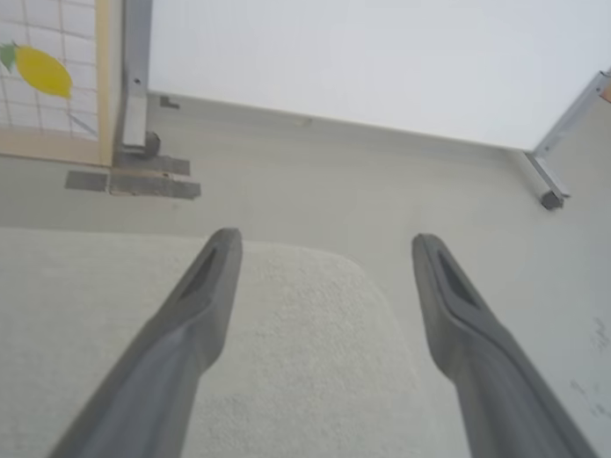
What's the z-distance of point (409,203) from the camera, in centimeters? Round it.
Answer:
~109 cm
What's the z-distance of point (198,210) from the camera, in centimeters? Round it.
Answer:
~91 cm
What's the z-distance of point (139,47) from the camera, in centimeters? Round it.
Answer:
~83 cm
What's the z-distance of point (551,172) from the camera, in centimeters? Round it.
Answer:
~126 cm
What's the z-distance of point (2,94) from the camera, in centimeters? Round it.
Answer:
~70 cm
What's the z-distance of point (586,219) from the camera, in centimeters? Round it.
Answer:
~123 cm
